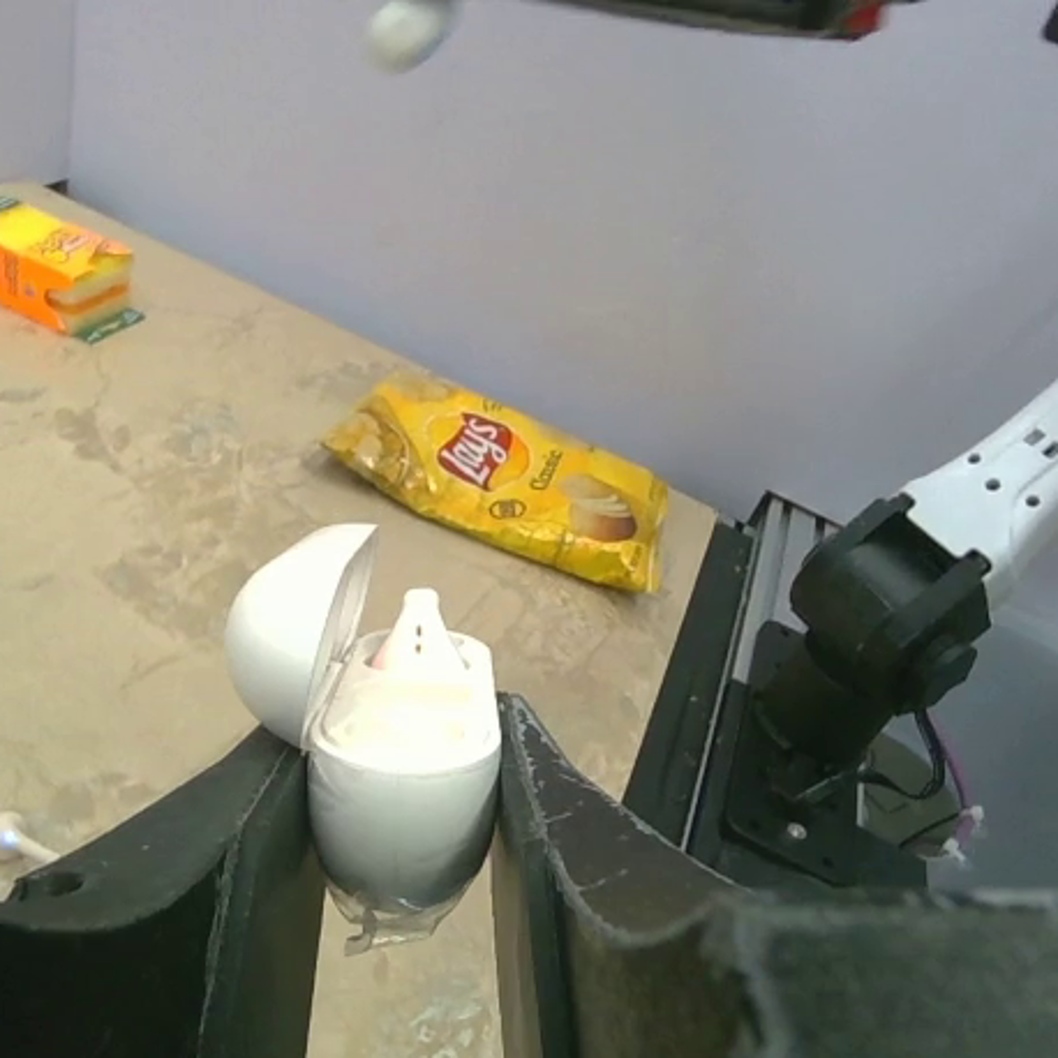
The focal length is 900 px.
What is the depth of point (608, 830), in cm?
8.8
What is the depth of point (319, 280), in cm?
83.1
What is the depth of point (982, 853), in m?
0.499
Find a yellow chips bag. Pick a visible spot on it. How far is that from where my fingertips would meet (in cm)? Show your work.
Where the fingertips would meet: pixel (410, 710), depth ≈ 14.8 cm
Yellow chips bag: pixel (463, 460), depth ≈ 63.9 cm
Forward = object depth - fingertip depth = 63.9 - 14.8 = 49.1 cm
Right of the fingertips ≈ 1.0 cm
Down from the fingertips ≈ -9.6 cm
Straight-line distance = √(forward² + right² + down²) = √(49.1² + 1.0² + (-9.6)²) = 50.0 cm
